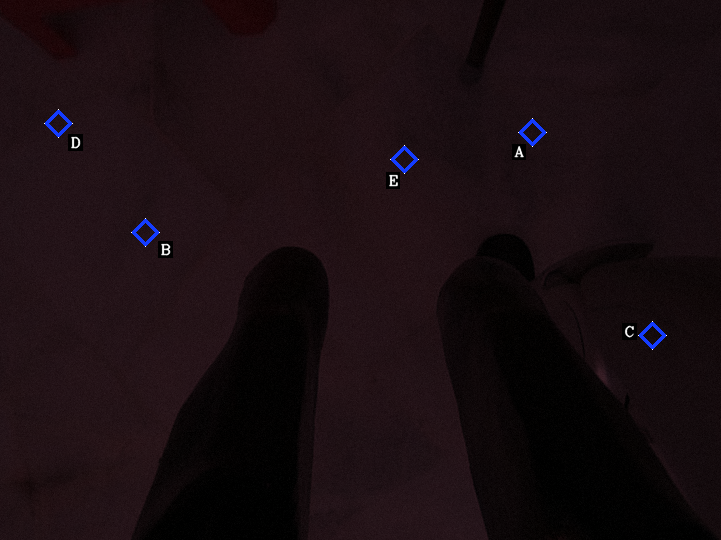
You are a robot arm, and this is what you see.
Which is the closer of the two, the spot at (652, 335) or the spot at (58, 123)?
the spot at (652, 335)
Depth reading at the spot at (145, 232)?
~68.0 centimeters
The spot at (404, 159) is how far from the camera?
~63.1 centimeters
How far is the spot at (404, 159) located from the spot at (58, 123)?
~48.7 centimeters
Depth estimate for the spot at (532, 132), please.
~61.1 centimeters
